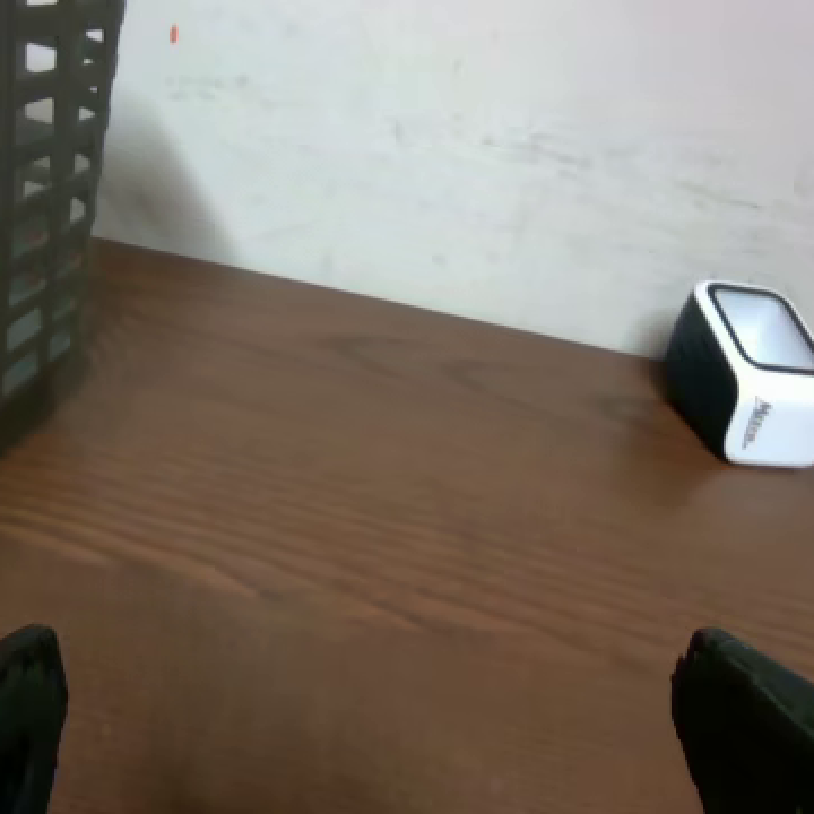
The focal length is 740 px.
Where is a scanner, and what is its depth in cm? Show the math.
Pixel: (756, 376)
Edge pixels: (690, 429), (808, 330)
Size in pixels = √((808 − 690)² + (429 − 330)²) = 154 px
True size ≈ 10.7 cm
Distance from the camera = focal length × true size / size in pixels = 740 × 10.7 / 154 = 51.4 cm
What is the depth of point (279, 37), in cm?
52.5
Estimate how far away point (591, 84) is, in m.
0.524
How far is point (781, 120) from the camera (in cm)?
52.6
